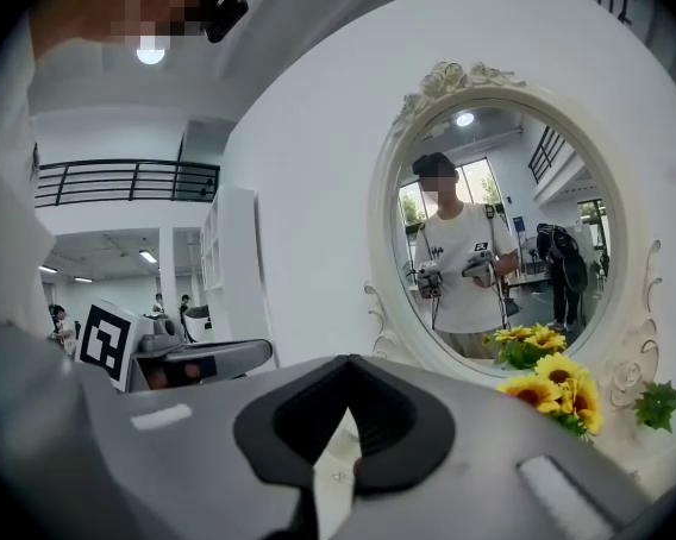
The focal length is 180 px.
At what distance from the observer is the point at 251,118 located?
1314 millimetres

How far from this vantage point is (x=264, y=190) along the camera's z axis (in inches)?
40.33

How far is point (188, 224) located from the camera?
2485mm

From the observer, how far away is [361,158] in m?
0.462

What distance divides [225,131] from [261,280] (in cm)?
446.5

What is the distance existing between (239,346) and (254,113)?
6.642 ft

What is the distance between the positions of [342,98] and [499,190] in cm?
59.0

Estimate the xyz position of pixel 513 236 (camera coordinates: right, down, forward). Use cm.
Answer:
(31.5, -6.0, 23.9)

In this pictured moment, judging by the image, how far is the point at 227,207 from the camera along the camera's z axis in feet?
3.515

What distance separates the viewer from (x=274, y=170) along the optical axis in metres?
0.899

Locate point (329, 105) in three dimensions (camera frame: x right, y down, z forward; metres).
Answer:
(-0.042, -0.621, 0.534)

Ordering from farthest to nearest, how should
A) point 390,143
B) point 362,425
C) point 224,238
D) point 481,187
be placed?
point 224,238 > point 390,143 > point 481,187 > point 362,425

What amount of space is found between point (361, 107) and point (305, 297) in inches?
28.90

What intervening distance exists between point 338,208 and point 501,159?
44.3cm

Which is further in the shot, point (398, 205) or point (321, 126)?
point (321, 126)

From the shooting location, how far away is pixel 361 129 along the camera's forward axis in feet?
1.445

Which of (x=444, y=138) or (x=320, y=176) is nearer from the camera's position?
(x=444, y=138)

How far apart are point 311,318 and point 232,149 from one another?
2.388 m

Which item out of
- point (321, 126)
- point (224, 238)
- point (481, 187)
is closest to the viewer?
point (481, 187)

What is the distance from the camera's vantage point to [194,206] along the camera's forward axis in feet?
8.385

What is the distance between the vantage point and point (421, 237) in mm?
359

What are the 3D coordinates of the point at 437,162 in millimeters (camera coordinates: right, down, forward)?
(210, -230, 315)

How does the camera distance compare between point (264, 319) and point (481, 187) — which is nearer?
point (481, 187)
